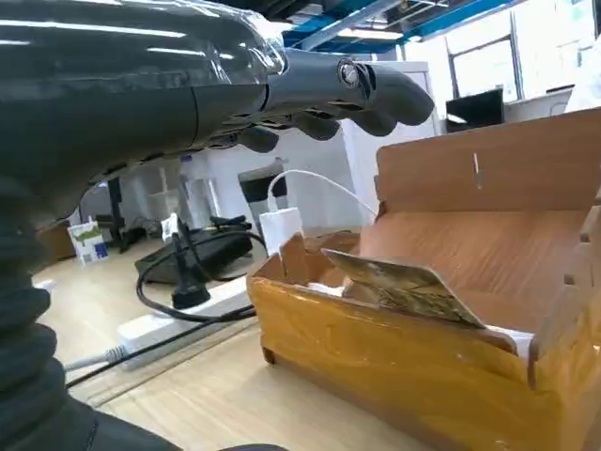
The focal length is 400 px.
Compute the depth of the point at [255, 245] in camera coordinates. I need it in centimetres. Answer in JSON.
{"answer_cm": 67.8}

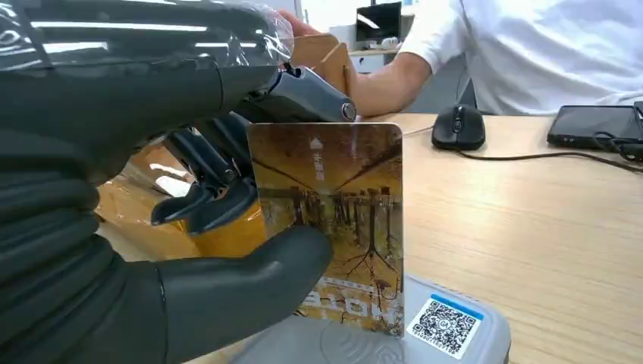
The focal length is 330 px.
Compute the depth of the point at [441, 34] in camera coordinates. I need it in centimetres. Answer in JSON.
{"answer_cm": 58.4}

